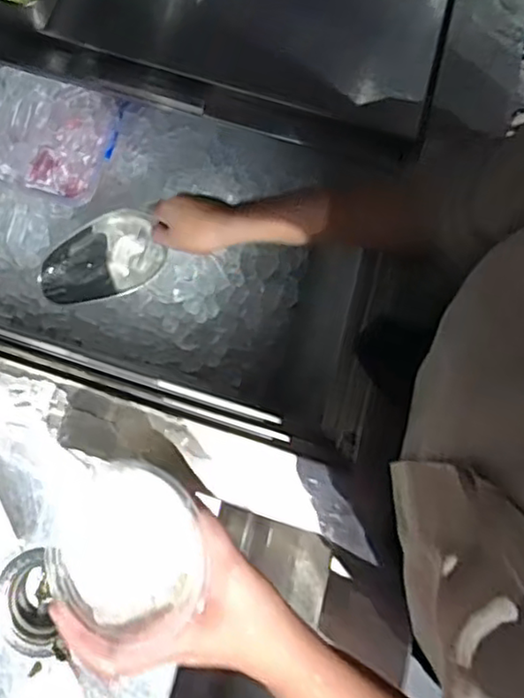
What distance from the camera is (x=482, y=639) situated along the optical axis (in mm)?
313

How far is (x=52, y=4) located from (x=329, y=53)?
0.275 metres

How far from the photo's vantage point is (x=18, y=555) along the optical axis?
0.815 meters

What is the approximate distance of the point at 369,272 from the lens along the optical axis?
0.683 meters

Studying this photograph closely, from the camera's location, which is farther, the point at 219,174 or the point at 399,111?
the point at 219,174

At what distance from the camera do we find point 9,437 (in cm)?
81.8

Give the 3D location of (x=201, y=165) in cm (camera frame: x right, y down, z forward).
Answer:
(-8.3, -25.0, 79.6)

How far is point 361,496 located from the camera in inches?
21.90

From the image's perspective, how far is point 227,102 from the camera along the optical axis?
0.550 metres

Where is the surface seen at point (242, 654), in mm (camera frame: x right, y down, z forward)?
(-18, 162, 412)

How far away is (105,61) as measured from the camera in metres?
0.529

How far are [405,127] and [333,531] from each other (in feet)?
1.119

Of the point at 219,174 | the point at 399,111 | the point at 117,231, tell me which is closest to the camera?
the point at 399,111

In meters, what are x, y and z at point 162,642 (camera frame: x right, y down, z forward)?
(-0.060, 0.149, 0.382)

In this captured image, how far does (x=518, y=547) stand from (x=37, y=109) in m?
0.620

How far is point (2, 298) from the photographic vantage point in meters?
0.750

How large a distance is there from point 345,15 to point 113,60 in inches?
9.28

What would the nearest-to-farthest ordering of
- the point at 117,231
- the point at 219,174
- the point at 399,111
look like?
1. the point at 399,111
2. the point at 117,231
3. the point at 219,174

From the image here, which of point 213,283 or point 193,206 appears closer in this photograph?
point 193,206

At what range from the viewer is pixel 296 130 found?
0.569 m

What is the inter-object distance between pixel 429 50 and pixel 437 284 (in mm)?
237

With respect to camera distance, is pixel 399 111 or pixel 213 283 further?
pixel 213 283

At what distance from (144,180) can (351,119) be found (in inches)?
13.30
